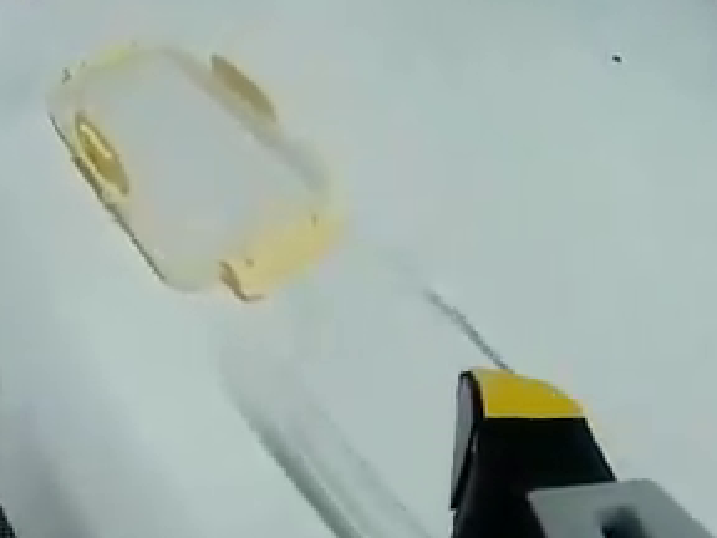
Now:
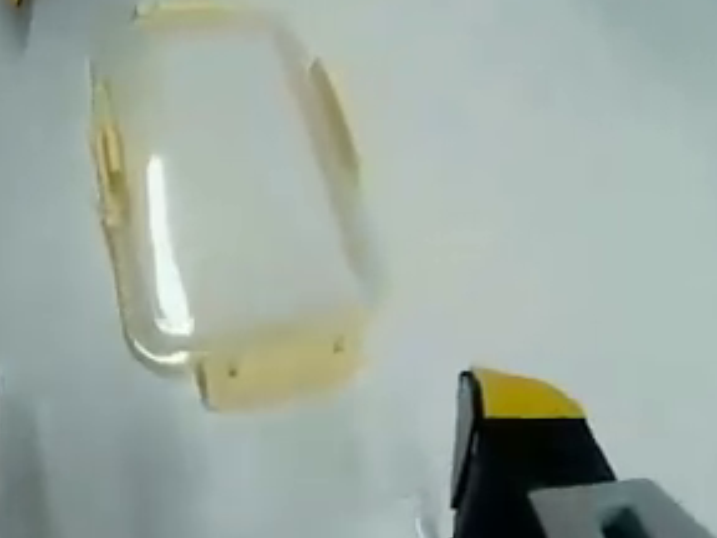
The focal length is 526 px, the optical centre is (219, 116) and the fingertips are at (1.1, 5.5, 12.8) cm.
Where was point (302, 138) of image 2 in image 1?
[224, 109]
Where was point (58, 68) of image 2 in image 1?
[23, 132]
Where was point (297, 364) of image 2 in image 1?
[294, 240]
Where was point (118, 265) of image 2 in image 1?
[130, 227]
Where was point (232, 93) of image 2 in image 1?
[161, 100]
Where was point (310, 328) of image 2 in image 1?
[290, 216]
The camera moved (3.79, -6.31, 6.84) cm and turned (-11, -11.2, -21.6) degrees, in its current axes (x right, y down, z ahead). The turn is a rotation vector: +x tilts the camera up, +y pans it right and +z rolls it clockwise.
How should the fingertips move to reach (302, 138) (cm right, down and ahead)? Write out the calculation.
Match in image 1: (224, 109)
Lens distortion: small
Corrected for the turn = (224, 109) rotated by (11, 11.2, 21.6) degrees = (349, 30)
Parallax in y = 30 - 138 = -108 px
Pixels from centre = 30 - 116 = -86 px
Depth = (focal length × move down - pixels from centre × move ahead) / parallax = (526 × (-6.31) - (-86) × 6.84) / (-108) = (-3319.06 - (-588.24)) / (-108) = -2730.82 / (-108) = 25.3 cm
Right of the camera = (x - centre x) × depth / focal length = (302 - 219) × 25.3 / 526 = 4.0 cm
Down from the camera = (y - centre y) × depth / focal length = (138 - 116) × 25.3 / 526 = 1.1 cm
From the fingertips = (right, down, depth) - fingertips = (4.0, 1.1, 25.3) - (1.1, 5.5, 12.8) = (2.9, -4.4, 12.5) cm
If I closed now, would that point be between the fingertips? no
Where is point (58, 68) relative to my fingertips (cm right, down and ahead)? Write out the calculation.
Match in image 1: (23, 132)
Lens distortion: small
Corrected for the turn = (23, 132) rotated by (11, 11.2, 21.6) degrees = (154, -19)
Parallax in x = 154 - 58 = 96 px
Pixels from centre = 154 - 219 = -65 px
Depth = (focal length × move right - pixels from centre × move ahead) / parallax = (526 × 3.79 - (-65) × 6.84) / 96 = (1993.54 - (-444.6)) / 96 = 2438.14 / 96 = 25.4 cm
Right of the camera ≈ -8.1 cm
Down from the camera ≈ -2.4 cm
From the fingertips = (right, down, depth) - fingertips = (-8.1, -2.4, 25.4) - (1.1, 5.5, 12.8) = (-9.2, -7.9, 12.6) cm
If I closed now, would that point be between the fingertips? no
